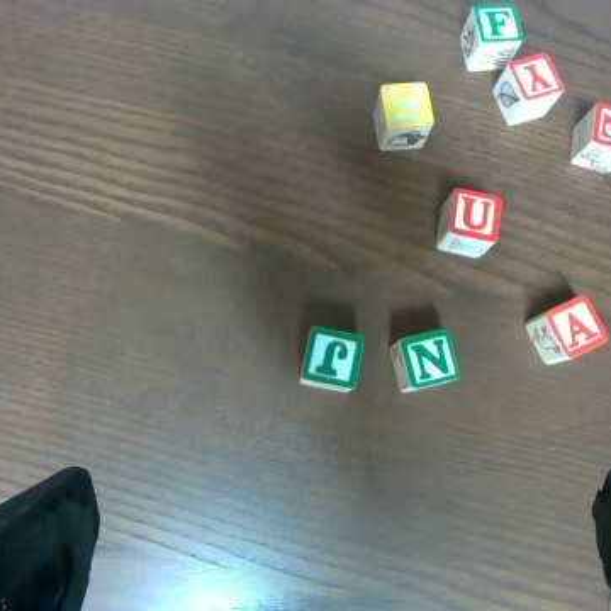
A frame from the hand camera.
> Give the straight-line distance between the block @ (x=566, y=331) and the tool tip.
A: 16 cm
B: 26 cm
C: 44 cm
B
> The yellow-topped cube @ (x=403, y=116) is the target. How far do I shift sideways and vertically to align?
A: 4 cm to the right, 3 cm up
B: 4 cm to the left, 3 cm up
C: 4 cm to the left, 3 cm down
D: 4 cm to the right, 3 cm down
A
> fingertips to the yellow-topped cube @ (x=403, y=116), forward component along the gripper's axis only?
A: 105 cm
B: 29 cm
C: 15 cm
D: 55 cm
B
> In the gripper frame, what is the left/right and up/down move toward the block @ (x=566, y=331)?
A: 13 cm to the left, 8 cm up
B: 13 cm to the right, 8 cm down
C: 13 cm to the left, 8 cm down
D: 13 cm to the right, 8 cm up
B
